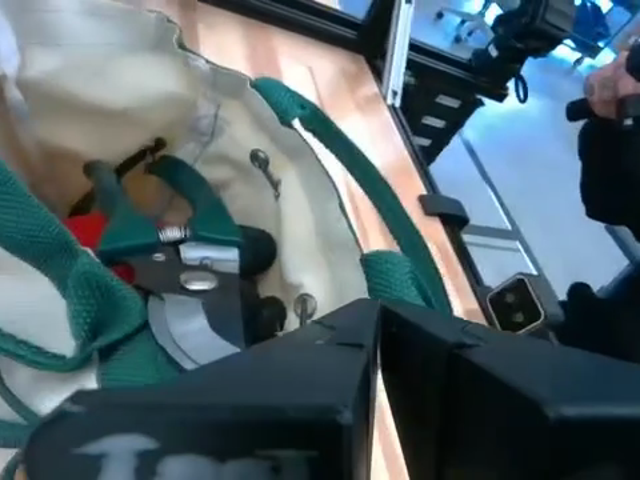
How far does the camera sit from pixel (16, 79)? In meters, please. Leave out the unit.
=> 0.17
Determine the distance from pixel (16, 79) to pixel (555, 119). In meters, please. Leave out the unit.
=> 4.04
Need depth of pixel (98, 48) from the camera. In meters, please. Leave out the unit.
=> 0.18
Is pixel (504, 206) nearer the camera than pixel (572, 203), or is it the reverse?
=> pixel (504, 206)
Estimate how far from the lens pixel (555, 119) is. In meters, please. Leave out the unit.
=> 3.50
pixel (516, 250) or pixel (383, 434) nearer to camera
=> pixel (383, 434)
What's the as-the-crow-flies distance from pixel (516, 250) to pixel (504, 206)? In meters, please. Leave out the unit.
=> 0.32
